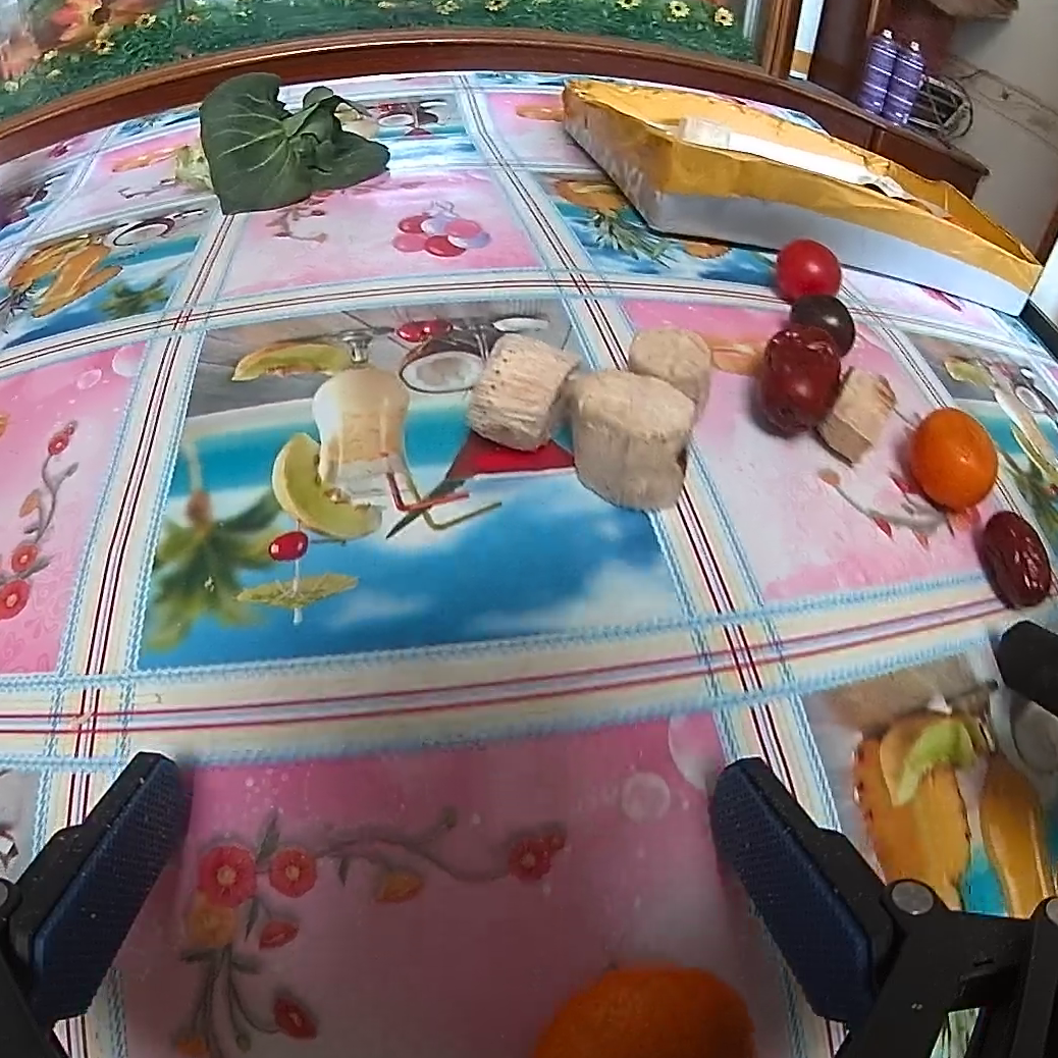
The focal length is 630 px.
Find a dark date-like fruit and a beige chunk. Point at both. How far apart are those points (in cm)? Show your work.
Dark date-like fruit: pixel (797, 385), depth ≈ 15.5 cm
Beige chunk: pixel (514, 408), depth ≈ 14.5 cm
Offset in the image plane ≈ 8.6 cm
Depth offset = 15.5 - 14.5 = 1.0 cm
Straight-line distance = sqrt(offset in the image plane^2 + depth offset^2) = sqrt(8.6^2 + 1.0^2) = 8.7 cm
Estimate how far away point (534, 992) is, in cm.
9.2
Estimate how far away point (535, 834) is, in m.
0.109
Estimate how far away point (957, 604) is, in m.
0.137
